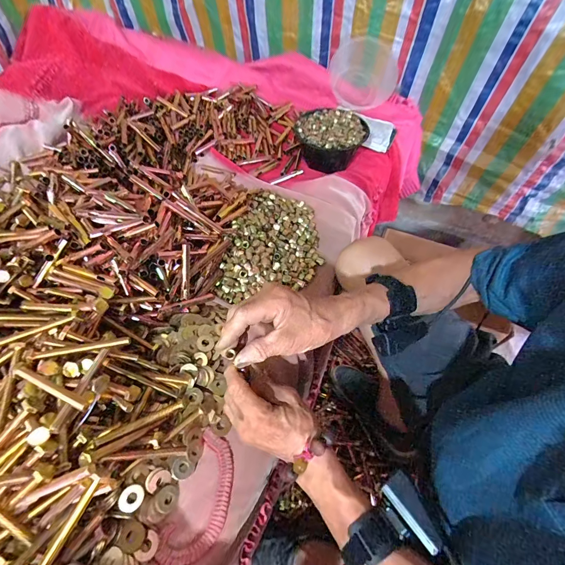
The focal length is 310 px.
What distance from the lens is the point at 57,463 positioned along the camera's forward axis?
0.987 ft

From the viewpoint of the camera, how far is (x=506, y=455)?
28.3cm

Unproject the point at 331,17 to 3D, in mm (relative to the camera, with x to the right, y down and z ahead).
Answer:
(116, -633, 736)

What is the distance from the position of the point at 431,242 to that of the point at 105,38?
1137 millimetres

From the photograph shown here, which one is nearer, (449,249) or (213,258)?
(213,258)

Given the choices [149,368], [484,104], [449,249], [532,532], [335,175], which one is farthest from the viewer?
[449,249]

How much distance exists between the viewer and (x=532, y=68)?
0.704 m

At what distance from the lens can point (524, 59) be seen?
27.27 inches

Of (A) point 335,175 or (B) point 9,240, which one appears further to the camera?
(A) point 335,175

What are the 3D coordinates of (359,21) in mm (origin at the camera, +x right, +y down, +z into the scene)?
(186, -629, 744)

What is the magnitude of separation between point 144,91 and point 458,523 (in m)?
1.084

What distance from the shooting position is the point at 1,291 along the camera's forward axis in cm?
43.8

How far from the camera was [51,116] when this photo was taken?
76.0cm

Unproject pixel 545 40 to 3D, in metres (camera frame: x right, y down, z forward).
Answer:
(0.564, -0.518, 0.661)

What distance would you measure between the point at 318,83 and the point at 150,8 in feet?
1.807

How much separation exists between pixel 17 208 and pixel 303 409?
1.689 ft

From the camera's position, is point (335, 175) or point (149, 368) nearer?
point (149, 368)

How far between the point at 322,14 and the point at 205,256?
67.4cm

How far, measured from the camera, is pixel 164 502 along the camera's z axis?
0.339 meters

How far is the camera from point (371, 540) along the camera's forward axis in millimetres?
293

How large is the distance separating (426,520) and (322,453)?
11.4 centimetres

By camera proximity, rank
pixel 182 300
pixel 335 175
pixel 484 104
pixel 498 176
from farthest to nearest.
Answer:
pixel 498 176 > pixel 484 104 > pixel 335 175 > pixel 182 300

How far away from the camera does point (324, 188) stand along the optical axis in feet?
2.216
